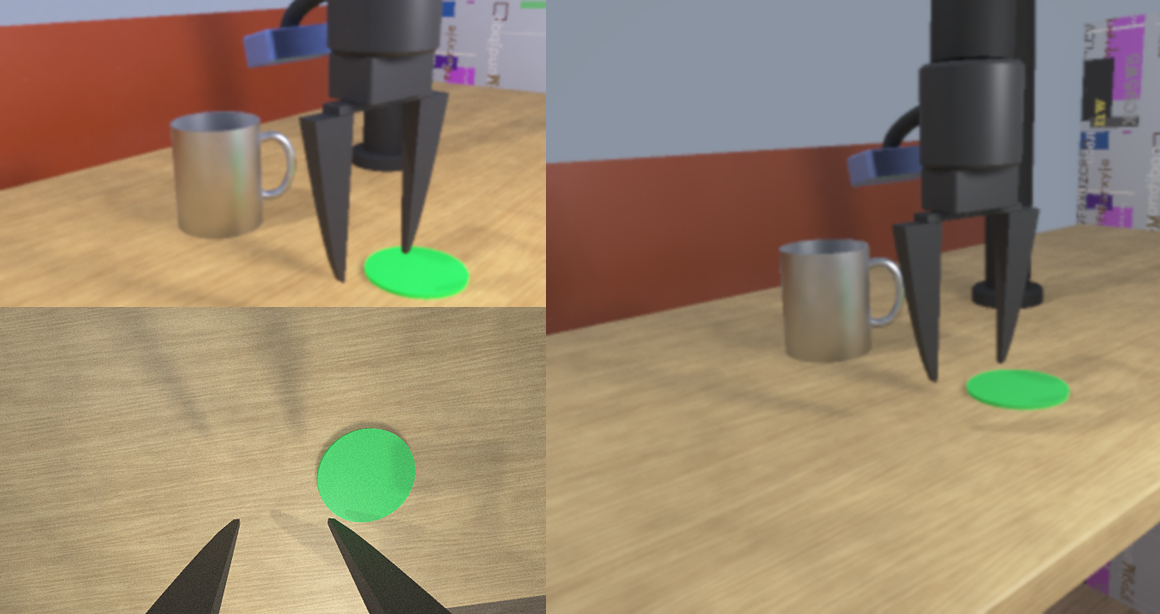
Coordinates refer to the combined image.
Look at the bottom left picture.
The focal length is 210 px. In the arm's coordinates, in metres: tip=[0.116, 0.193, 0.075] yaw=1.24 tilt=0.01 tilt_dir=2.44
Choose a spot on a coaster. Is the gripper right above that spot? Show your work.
Coaster: pixel (366, 475)
Spot straight below the gripper: (280, 499)
Offset right in the picture ≈ 0.074 m
Offset up in the picture ≈ 0.023 m
Picture right, in the arm's axes = (cos(yaw), sin(yaw)) = (cos(1.24), sin(1.24)) = (0.325, 0.946)
Picture up, in the arm's axes = (-sin(yaw), cos(yaw)) = (-0.946, 0.325)
Move = offset right × picture right + offset up × picture up = 0.074 × (0.325, 0.946) + 0.023 × (-0.946, 0.325) = (0.002, 0.077) m
Target = tip + move = (0.116, 0.193) + (0.002, 0.077) = (0.118, 0.270) m
Distance to move = √(0.002² + 0.077²) = 0.077 m
Lined up (within 0.02 m)? 0.077 ≥ 0.02, so no
